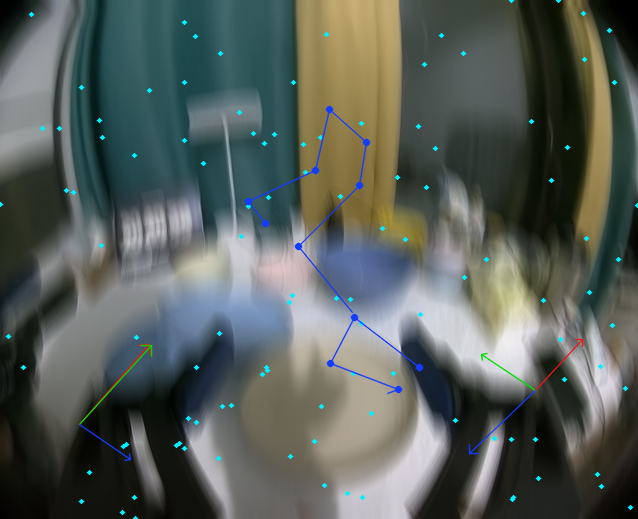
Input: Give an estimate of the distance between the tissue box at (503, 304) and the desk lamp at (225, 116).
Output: 60.4 centimeters.
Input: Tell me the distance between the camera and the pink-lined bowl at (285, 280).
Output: 46.9 centimeters.
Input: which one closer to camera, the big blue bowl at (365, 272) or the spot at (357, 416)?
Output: The spot at (357, 416).
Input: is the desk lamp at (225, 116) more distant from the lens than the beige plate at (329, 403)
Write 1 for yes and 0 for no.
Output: 1
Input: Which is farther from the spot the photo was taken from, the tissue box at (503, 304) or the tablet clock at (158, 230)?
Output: The tablet clock.
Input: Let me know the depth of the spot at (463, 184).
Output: 89.6 centimeters.
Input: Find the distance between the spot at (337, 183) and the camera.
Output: 54.2 centimeters.
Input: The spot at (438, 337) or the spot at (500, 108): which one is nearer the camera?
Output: The spot at (438, 337).
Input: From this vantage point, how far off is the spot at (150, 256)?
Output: 49.8 centimeters.
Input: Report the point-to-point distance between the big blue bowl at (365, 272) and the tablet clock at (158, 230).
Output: 49.0 centimeters.
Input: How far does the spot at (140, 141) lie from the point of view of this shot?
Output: 47.1 centimeters.
